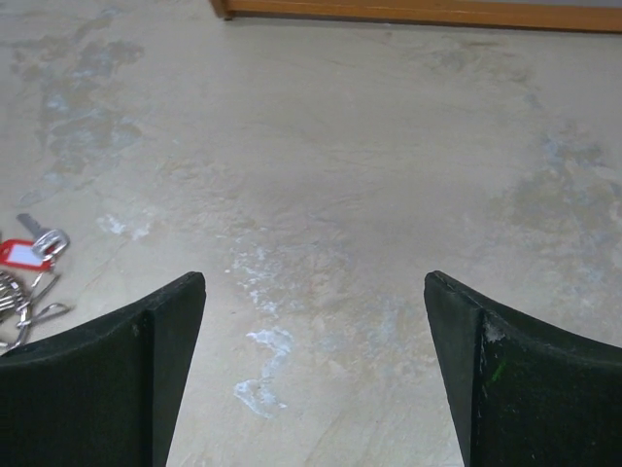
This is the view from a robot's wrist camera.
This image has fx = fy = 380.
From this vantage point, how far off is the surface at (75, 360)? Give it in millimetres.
Maybe 69 millimetres.
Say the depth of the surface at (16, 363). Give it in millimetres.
The depth is 60 millimetres.
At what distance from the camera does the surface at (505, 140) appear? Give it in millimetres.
It's roughly 294 millimetres from the lens.
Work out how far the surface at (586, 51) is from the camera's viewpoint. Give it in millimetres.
Depth: 308 millimetres.
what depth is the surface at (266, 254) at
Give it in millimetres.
Roughly 286 millimetres.
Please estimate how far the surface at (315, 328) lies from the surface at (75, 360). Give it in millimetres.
approx 209 millimetres
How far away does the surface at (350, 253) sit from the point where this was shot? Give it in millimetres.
The depth is 281 millimetres.
